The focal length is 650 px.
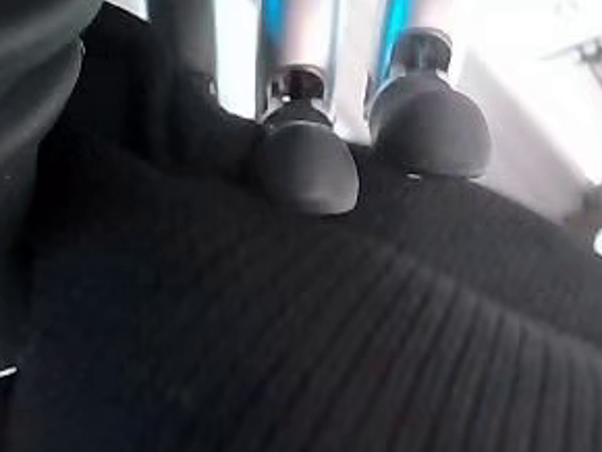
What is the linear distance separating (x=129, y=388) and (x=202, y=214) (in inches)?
1.05

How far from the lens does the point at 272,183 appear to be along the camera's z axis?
97 mm

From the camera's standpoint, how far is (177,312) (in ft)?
0.248

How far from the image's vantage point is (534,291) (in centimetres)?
10.3

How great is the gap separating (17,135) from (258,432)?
39mm

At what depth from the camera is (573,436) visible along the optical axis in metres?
0.072

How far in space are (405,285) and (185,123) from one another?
0.046 metres

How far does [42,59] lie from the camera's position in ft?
0.202

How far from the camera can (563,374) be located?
79 mm

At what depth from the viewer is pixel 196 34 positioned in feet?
0.475

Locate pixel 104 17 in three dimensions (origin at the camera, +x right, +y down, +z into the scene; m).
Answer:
(-0.034, -0.037, 0.112)

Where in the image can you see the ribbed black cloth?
[420, 442]

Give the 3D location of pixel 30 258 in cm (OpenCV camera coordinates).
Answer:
(-3.8, 0.5, 8.8)

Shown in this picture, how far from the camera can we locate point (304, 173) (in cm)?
9.8
